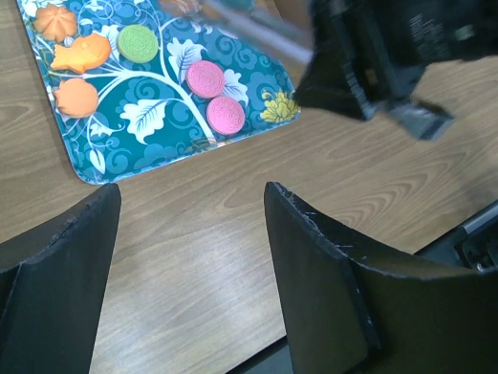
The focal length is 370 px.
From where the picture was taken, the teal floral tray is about 38 cm away.
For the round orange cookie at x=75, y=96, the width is 4 cm.
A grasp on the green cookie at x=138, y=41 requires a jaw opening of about 4 cm.
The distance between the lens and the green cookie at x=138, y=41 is 40 cm.
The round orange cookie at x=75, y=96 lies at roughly 35 cm from the camera.
